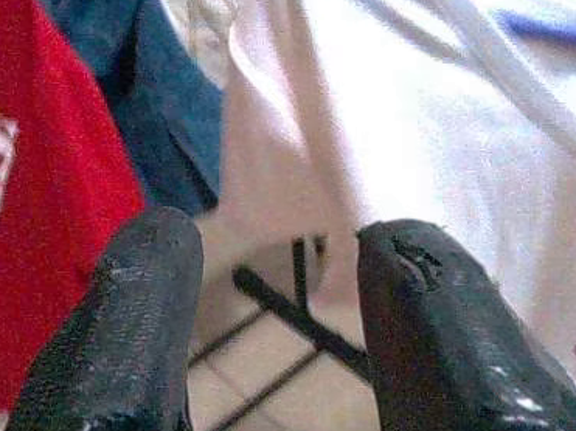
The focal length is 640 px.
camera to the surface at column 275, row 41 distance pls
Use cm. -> 34.0 centimeters
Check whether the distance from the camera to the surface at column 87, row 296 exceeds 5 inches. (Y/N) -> N
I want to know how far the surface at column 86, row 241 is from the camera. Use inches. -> 20.3 inches
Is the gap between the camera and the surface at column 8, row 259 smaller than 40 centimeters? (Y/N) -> N
